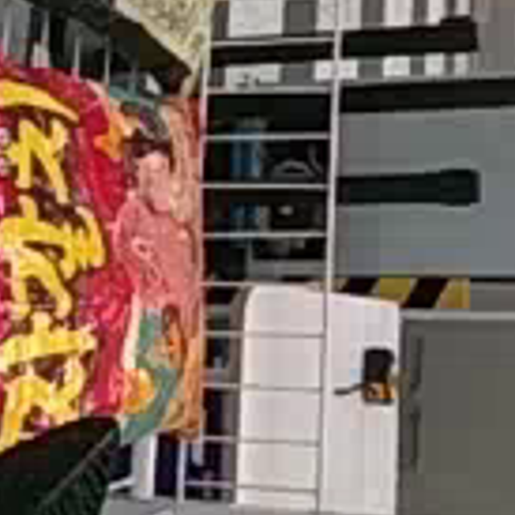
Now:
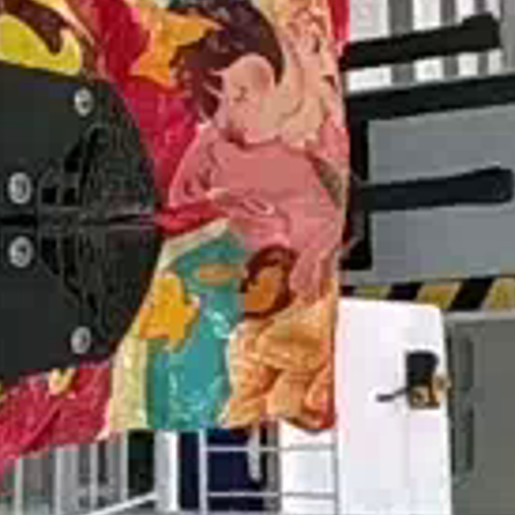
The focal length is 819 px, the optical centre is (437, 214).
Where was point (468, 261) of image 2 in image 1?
[426, 260]
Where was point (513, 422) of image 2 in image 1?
[458, 423]
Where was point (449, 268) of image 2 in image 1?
[407, 265]
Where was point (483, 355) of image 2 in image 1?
[431, 353]
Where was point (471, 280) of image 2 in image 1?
[427, 278]
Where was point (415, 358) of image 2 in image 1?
[372, 355]
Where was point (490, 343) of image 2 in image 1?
[439, 342]
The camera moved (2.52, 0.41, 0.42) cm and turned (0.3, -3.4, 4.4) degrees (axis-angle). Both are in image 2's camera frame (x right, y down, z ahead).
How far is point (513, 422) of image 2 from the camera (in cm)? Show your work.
In image 1: (458, 423)
Lens distortion: small
With the camera's turn undone = (458, 423) rotated by (-0.3, 3.4, -4.4) degrees = (523, 424)
Parallax in x = 523 - 513 = 10 px
Pixels from centre = 523 - 437 = 86 px
Depth = (focal length * move right - pixels from centre * move ahead) / parallax = (819 * 2.52 - 86 * 0.42) / 10 = (2063.88 - 36.12) / 10 = 2027.76 / 10 = 202.8 cm
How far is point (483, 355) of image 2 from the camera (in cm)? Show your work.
In image 1: (431, 353)
Lens distortion: small
With the camera's turn undone = (431, 353) rotated by (-0.3, 3.4, -4.4) degrees = (490, 356)
Parallax in x = 490 - 483 = 7 px, too small to triangulate
Depth ~ 207.9 cm
